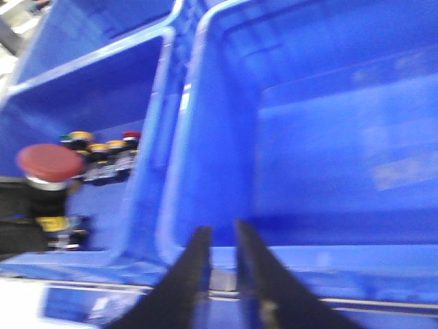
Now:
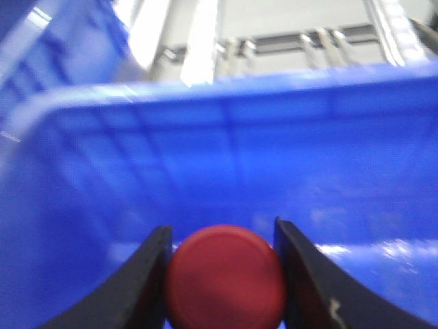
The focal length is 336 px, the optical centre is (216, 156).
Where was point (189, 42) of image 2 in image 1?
out of view
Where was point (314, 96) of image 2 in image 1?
out of view
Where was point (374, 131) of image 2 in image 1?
out of view
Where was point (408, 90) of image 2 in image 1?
out of view
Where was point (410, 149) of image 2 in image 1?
out of view
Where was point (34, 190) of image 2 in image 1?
[213, 61]
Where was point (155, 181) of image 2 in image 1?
[279, 60]
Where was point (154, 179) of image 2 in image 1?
[278, 58]
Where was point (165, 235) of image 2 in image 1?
on the gripper
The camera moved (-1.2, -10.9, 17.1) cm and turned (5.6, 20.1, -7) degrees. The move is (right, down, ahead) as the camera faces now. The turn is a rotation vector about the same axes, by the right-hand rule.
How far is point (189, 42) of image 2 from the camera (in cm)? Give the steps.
Match in image 1: out of view, so can't triangulate
Estimated depth ≈ 59.0 cm
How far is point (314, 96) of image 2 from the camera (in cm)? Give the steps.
Match in image 1: out of view, so can't triangulate
Estimated depth ≈ 22.0 cm
